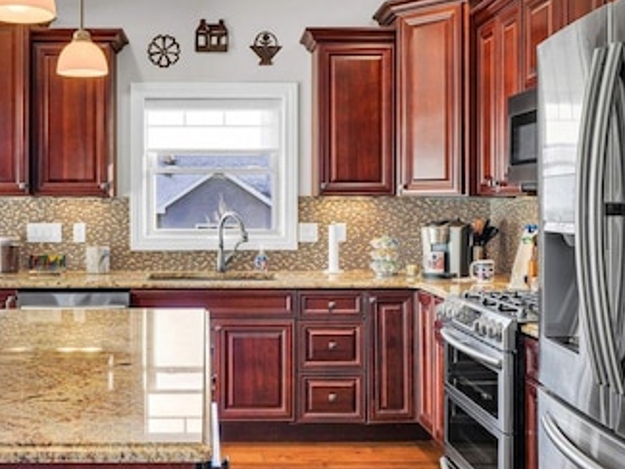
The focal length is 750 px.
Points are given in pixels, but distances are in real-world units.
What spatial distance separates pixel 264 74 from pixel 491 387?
2.50 meters

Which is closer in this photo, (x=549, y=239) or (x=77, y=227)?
(x=549, y=239)

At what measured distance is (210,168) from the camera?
15.6 ft

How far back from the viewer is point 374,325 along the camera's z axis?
4225 millimetres

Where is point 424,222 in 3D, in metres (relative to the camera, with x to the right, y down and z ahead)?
(0.68, -0.08, 4.85)

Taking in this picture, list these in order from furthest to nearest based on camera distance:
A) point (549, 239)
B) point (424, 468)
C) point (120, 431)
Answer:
point (424, 468) → point (549, 239) → point (120, 431)

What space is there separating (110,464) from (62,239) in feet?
11.5

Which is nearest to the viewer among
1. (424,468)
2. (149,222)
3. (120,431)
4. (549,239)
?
(120,431)

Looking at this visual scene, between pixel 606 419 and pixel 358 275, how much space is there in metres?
2.77

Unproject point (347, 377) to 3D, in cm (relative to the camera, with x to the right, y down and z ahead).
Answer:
(18, 78, 423)

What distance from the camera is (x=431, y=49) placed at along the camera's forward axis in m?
4.29

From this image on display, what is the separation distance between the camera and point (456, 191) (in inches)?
166

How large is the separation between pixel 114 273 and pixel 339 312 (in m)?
1.37

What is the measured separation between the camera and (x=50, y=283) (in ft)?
12.9

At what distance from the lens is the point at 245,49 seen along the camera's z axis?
15.3 ft

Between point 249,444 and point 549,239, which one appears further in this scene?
point 249,444

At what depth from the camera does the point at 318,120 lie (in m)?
4.53

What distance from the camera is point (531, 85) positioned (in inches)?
139

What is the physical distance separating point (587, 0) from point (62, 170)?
2820mm

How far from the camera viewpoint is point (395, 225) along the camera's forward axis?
15.9 feet

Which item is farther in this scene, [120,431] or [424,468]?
[424,468]

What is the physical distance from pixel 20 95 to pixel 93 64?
65.1 inches

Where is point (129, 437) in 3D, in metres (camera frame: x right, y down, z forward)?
(-0.31, 0.35, 1.27)
